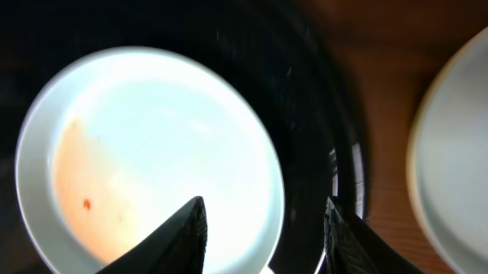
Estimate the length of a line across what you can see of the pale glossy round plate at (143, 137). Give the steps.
Actual size ~ 19.1 cm
Opposite edges: (16, 160), (277, 160)
Size in pixels = 277 - 16 = 261 px
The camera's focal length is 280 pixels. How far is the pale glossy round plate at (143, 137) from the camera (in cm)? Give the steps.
Distance from the camera = focal length * actual size / size in pixels = 280 * 19.1 / 261 = 20.5 cm
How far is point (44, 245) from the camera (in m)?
0.21
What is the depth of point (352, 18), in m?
0.17
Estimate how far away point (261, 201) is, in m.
0.19
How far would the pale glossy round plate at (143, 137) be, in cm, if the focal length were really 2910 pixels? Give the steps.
Distance from the camera = focal length * actual size / size in pixels = 2910 * 19.1 / 261 = 213.0 cm
